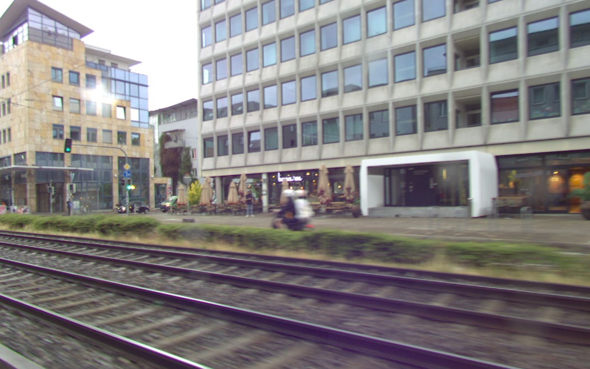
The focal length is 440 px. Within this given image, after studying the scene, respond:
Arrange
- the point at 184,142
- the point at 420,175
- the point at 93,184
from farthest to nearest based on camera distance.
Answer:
the point at 184,142
the point at 93,184
the point at 420,175

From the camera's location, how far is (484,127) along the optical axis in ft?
83.4

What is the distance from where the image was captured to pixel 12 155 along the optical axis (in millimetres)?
50592

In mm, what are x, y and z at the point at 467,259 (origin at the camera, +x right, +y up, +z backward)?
(3066, -1304, -7977)

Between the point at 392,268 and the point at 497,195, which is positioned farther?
the point at 497,195

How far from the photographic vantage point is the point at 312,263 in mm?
9198

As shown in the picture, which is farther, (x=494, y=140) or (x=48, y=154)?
(x=48, y=154)

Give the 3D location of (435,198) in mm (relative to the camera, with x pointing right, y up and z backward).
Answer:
(8138, -811, -25972)

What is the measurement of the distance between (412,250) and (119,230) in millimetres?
10176

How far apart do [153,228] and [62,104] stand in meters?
45.1

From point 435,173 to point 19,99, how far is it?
4783 centimetres

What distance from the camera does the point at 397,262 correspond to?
342 inches

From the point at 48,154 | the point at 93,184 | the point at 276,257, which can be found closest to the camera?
the point at 276,257

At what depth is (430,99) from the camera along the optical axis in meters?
27.2

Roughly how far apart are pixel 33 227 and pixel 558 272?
19758 mm

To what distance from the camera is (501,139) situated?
2485cm

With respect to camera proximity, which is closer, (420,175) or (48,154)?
(420,175)

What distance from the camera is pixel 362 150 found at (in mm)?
29934

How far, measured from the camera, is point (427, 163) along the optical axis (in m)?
24.0

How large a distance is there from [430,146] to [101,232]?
64.1 feet

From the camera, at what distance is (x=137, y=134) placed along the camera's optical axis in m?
59.4

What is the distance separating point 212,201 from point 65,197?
24486 millimetres

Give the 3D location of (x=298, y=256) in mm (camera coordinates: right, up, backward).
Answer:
(70, -1588, -9843)
